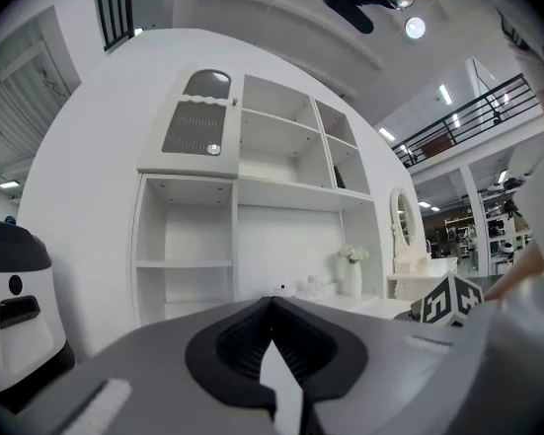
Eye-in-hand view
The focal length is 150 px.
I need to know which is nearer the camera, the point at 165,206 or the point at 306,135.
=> the point at 165,206
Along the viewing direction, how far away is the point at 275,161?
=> 81.2 centimeters
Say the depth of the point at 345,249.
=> 69.1 centimeters
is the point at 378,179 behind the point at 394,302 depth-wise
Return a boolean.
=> true
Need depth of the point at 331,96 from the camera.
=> 138.3 centimeters
